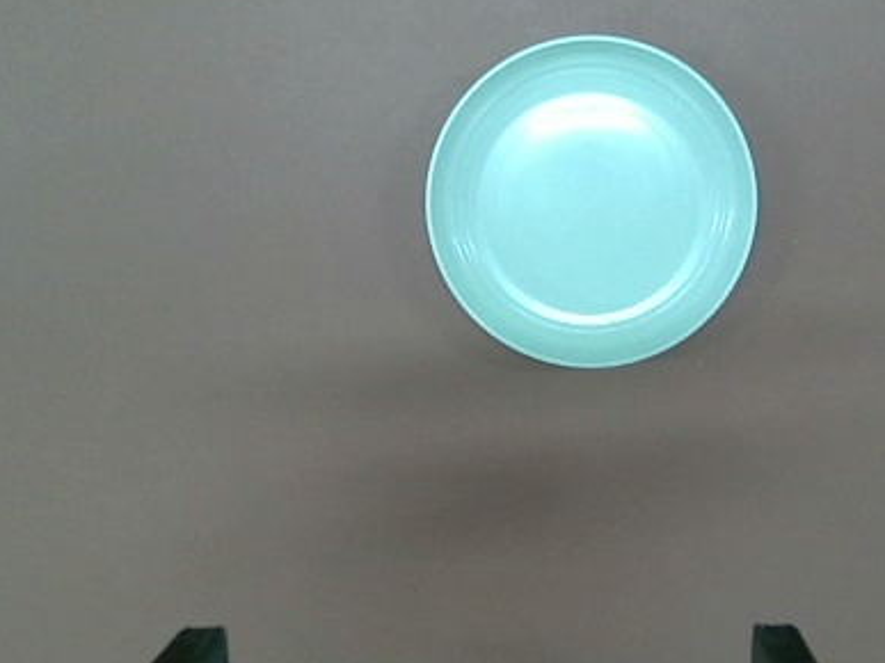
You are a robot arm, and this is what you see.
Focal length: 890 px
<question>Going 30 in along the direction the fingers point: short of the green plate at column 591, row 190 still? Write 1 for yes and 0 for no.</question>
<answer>0</answer>
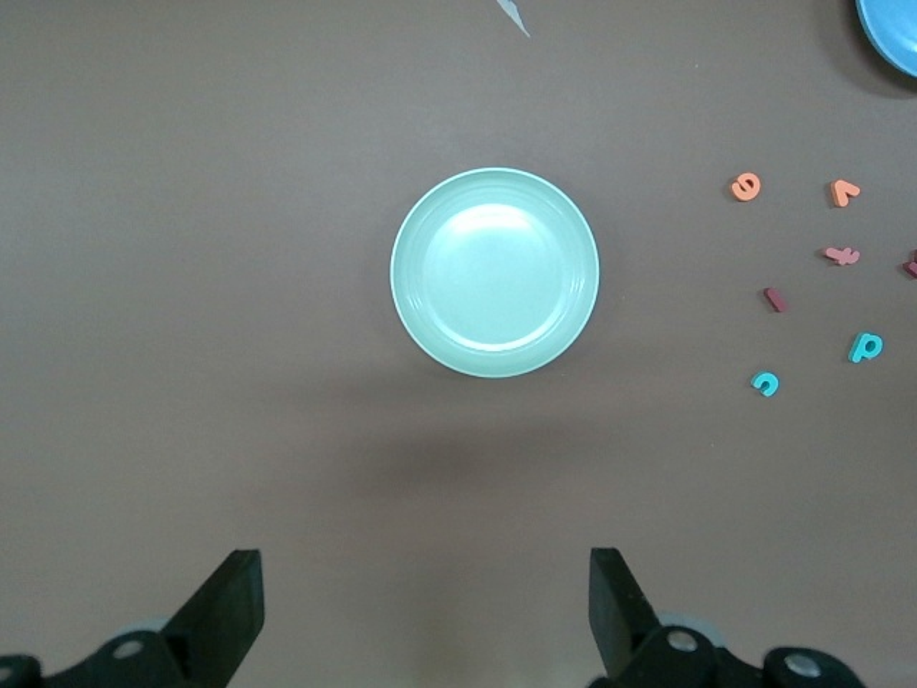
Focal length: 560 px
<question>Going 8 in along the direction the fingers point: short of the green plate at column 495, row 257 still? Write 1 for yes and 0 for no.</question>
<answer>1</answer>
